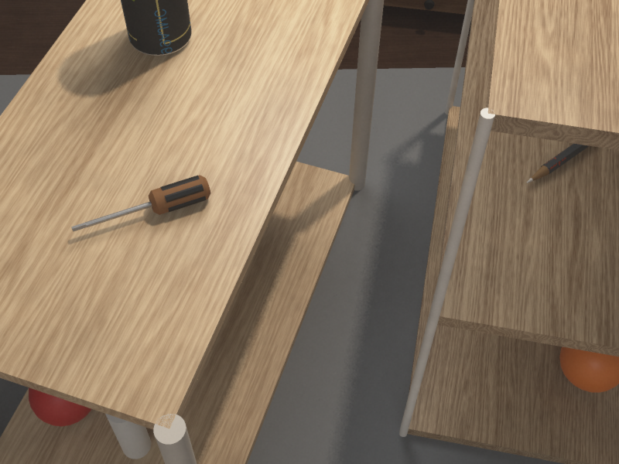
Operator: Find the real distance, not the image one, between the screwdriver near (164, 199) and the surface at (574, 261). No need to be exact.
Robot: About 32cm apart.
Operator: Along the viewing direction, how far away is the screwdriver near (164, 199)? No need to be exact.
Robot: The screwdriver near (164, 199) sits about 60cm away.
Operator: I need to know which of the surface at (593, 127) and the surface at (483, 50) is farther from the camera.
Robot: The surface at (483, 50) is further away.
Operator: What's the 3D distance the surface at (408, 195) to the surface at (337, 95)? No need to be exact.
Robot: Close to 18cm.
